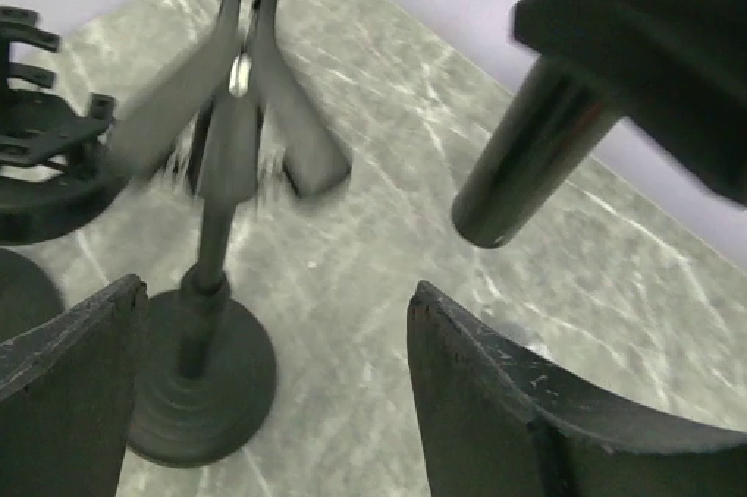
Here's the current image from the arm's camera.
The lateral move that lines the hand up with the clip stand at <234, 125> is 8 millimeters left.
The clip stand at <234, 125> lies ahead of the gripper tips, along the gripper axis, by 16 millimeters.
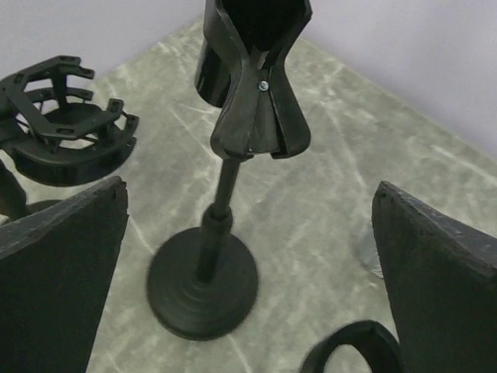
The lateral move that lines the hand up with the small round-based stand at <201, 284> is 57 millimeters left.
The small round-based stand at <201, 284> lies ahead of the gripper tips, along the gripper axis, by 69 millimeters.
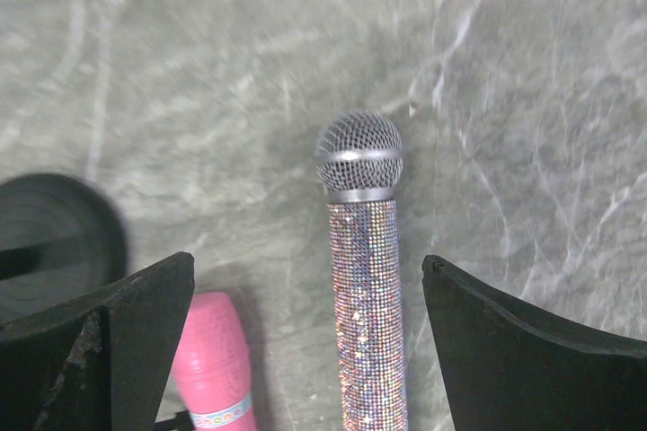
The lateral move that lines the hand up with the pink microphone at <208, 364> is 57 millimeters left.
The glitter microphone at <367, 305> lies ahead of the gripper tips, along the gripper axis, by 18 millimeters.
